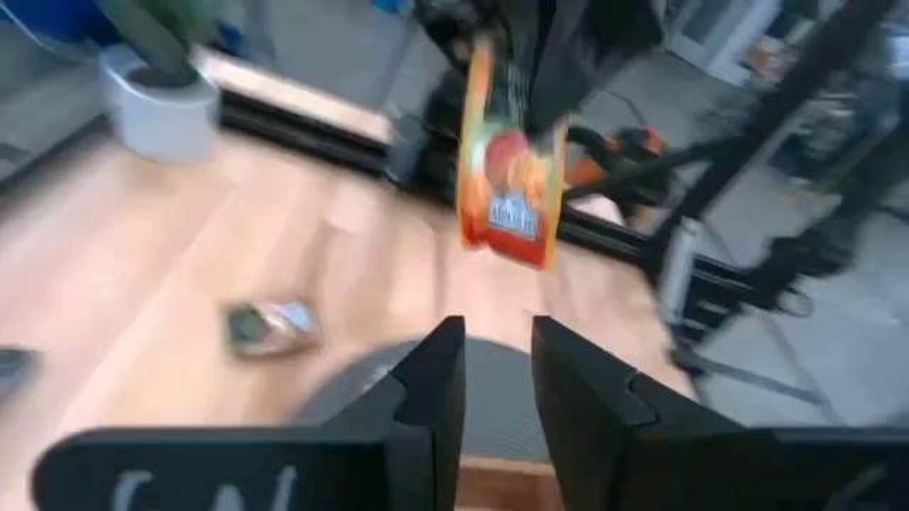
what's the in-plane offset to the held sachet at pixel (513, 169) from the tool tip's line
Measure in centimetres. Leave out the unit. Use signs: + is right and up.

+1.2, +2.6

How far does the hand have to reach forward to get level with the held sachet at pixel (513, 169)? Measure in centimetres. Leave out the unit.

9.4

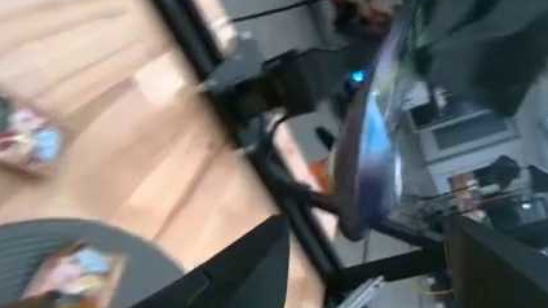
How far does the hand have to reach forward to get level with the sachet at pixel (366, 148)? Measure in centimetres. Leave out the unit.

2.5

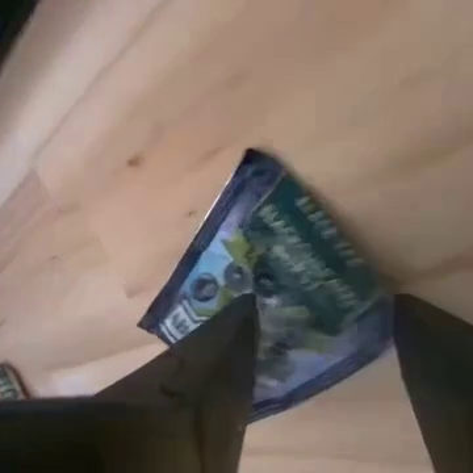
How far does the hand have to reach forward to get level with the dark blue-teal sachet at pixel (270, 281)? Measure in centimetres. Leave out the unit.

1.2

